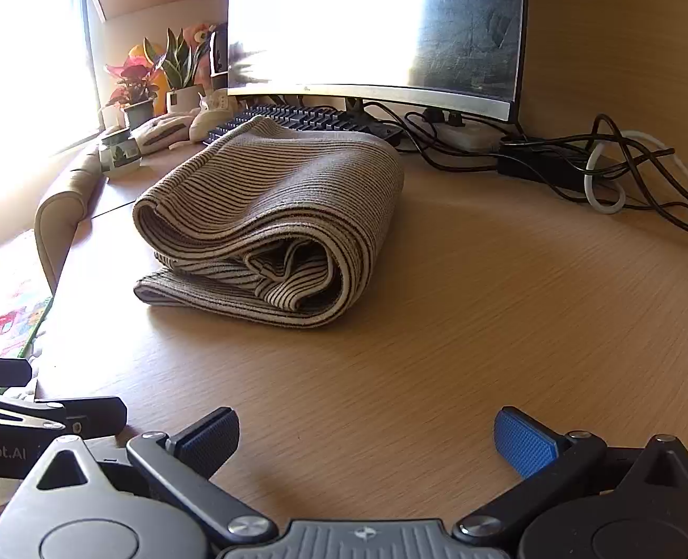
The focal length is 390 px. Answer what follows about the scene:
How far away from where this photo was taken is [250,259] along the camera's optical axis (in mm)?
213

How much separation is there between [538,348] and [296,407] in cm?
12.6

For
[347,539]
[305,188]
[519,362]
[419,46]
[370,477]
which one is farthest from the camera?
[419,46]

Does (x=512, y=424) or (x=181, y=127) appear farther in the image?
(x=181, y=127)

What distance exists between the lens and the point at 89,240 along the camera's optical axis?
0.394 meters

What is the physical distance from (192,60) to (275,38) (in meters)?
0.860

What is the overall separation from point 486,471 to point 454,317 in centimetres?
9.8

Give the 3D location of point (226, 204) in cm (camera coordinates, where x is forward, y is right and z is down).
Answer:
(23.0, -7.1, -4.6)

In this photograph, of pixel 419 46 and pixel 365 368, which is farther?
pixel 419 46

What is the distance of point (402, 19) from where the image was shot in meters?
0.319

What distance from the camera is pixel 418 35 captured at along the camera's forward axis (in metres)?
0.310

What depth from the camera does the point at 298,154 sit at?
0.892 feet

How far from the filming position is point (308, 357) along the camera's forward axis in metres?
0.197

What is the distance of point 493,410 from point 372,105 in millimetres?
529

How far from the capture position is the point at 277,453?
0.150m

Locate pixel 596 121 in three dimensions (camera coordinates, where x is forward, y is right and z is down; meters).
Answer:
(0.327, 0.257, -0.174)

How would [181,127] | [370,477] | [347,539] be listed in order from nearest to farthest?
[347,539]
[370,477]
[181,127]

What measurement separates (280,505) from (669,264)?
12.94 inches

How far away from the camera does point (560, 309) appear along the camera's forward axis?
0.211 m

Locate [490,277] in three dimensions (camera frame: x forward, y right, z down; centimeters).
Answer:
(24.5, 9.5, -0.3)

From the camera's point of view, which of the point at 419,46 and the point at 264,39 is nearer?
the point at 419,46

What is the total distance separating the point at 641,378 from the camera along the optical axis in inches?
6.17

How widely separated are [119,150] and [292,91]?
1.156ft
